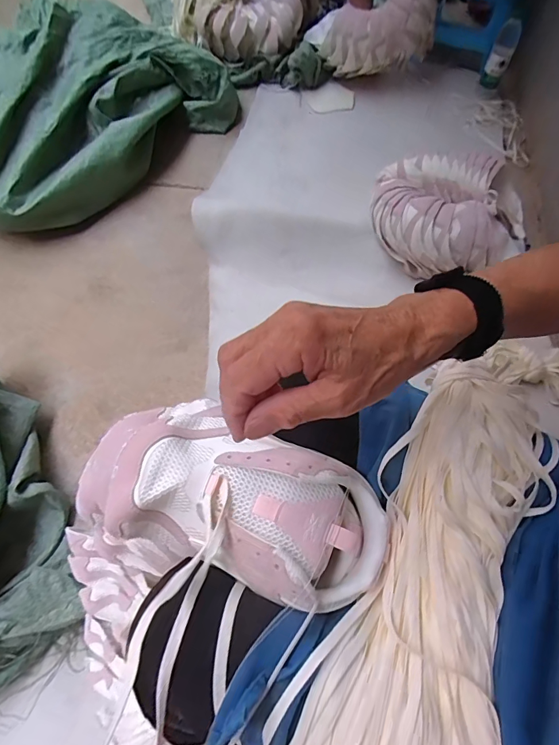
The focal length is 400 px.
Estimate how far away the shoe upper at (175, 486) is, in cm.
34.1
